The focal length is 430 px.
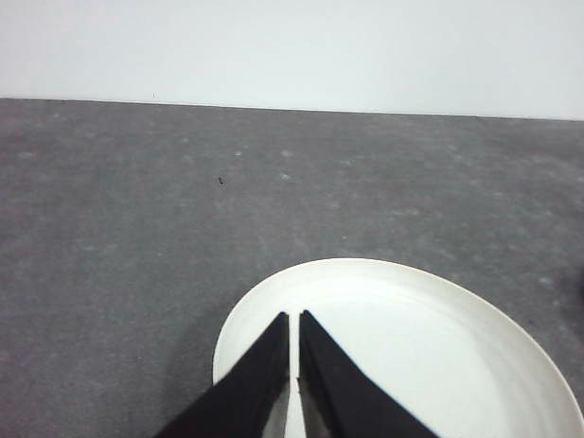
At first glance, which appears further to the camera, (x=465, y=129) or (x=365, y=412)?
(x=465, y=129)

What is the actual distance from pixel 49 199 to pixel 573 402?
0.440m

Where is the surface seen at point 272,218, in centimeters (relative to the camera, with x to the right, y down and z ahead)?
(-2.0, -0.1, 42.5)

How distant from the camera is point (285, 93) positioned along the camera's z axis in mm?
734

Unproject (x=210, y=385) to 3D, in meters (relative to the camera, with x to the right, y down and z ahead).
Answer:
(-0.047, 0.097, 0.251)

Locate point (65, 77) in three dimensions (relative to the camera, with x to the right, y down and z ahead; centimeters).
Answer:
(-33.5, -21.1, 64.4)

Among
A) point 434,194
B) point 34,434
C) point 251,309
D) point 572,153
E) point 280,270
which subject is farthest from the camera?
point 572,153

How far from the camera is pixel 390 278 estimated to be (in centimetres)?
33.1

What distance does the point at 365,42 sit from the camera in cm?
71.6

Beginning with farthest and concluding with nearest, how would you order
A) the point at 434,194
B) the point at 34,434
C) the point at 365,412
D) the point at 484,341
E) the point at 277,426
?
the point at 434,194, the point at 484,341, the point at 34,434, the point at 277,426, the point at 365,412

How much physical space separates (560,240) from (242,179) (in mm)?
344

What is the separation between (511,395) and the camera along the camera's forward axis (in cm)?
26.8

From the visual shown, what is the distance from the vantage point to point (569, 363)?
0.977 feet

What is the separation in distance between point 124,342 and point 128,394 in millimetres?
40

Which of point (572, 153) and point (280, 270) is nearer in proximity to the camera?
point (280, 270)

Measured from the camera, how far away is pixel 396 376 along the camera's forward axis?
0.271 m

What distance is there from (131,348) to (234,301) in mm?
77

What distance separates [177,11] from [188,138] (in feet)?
0.659

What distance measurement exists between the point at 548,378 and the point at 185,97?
623mm

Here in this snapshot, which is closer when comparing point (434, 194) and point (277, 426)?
point (277, 426)

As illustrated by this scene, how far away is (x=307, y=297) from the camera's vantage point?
0.312m

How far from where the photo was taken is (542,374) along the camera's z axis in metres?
0.263

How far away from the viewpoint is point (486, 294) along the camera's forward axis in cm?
35.6
